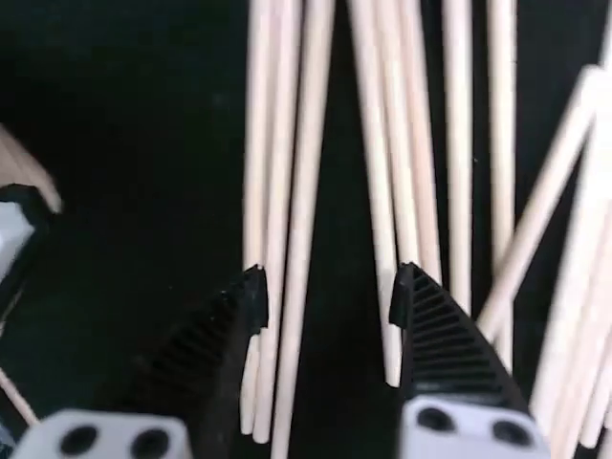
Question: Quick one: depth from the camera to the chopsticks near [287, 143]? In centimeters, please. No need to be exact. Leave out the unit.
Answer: 13

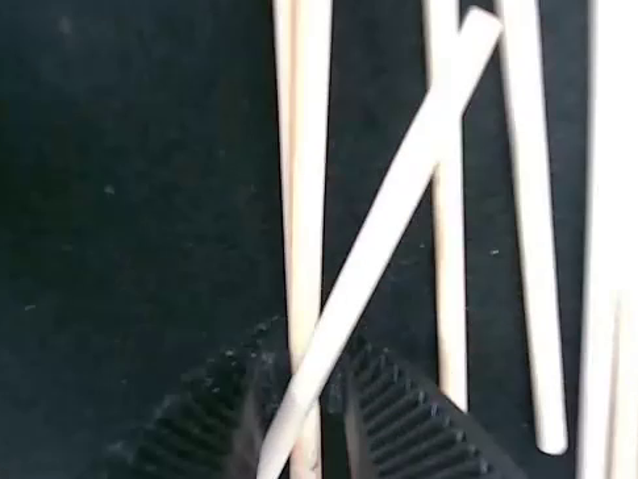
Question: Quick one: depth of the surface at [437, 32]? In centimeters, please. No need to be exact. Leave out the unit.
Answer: 12

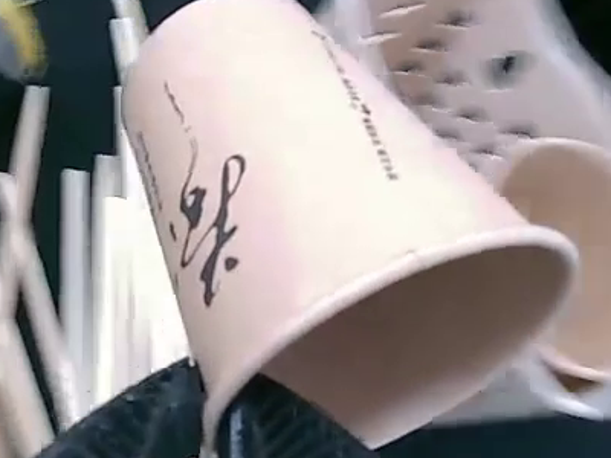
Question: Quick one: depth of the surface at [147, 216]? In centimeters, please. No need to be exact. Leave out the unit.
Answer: 31

